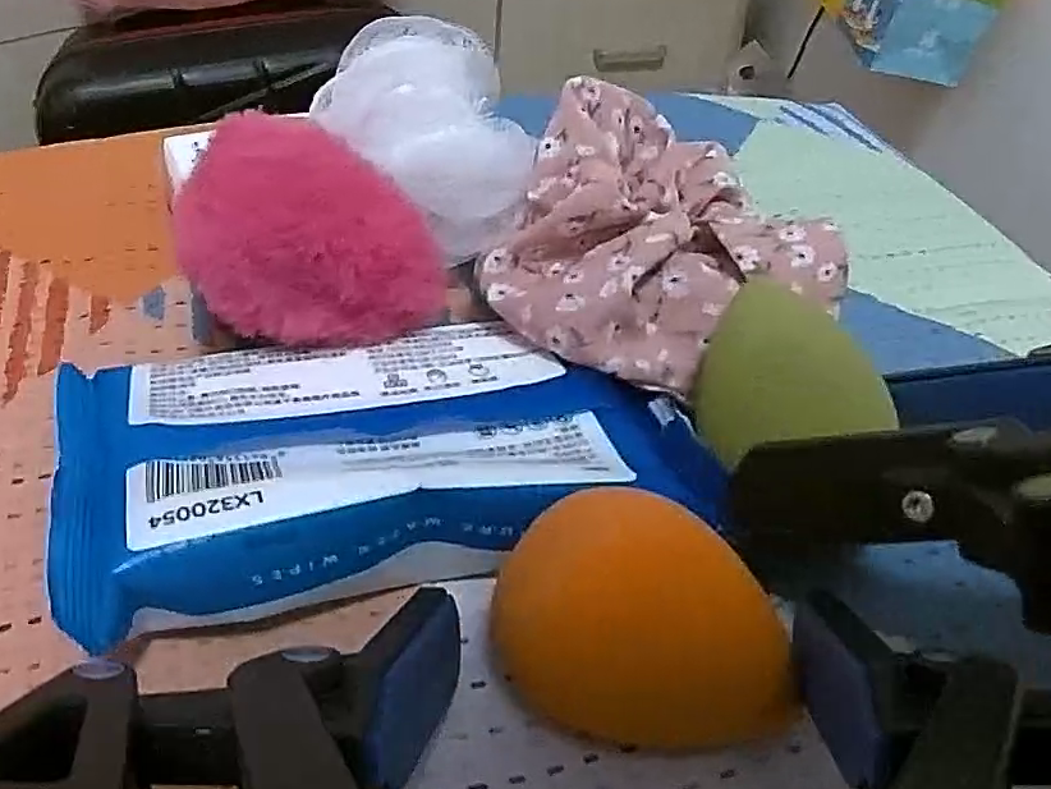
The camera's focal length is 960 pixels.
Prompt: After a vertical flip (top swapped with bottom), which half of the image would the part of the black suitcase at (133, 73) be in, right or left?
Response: left

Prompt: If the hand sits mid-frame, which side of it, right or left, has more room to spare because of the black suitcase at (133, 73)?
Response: right

